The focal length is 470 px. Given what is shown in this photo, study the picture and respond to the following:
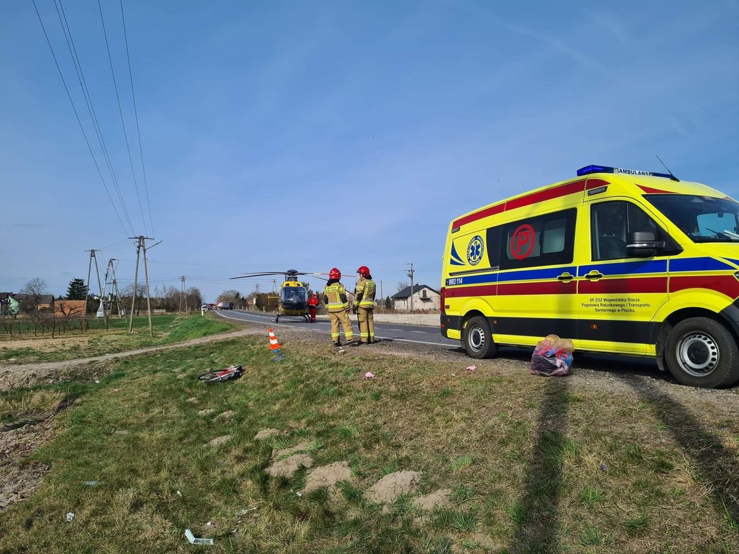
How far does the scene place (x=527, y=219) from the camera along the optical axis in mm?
7570

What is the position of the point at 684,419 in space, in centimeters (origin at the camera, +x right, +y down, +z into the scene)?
(266, 121, 396)

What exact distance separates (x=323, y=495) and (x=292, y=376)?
15.9 feet

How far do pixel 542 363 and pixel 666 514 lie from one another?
3.34 metres

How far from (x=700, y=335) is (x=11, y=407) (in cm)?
1420

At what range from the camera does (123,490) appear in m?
5.70

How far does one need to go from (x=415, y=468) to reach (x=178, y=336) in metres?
30.6

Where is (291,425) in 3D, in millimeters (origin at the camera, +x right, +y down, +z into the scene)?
(-1132, 2152, 6801)

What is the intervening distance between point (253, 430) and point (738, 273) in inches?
253

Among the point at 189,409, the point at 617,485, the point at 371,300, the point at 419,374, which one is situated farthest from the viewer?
the point at 371,300

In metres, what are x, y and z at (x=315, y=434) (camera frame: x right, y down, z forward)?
(-0.70, 2.05, 6.10)

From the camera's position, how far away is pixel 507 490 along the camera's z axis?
145 inches

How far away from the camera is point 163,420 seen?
29.0 feet

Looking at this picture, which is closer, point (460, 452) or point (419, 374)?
point (460, 452)

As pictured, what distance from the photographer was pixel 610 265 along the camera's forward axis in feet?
19.8

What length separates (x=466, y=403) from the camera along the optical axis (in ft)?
18.0

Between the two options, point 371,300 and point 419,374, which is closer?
point 419,374

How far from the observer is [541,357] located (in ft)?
20.6

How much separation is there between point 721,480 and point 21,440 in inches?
426

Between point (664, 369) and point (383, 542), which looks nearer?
point (383, 542)

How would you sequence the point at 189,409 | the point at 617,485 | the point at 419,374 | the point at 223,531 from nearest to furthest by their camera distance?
the point at 617,485 < the point at 223,531 < the point at 419,374 < the point at 189,409

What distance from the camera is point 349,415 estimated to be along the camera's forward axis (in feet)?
20.7

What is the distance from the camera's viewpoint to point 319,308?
5900 centimetres
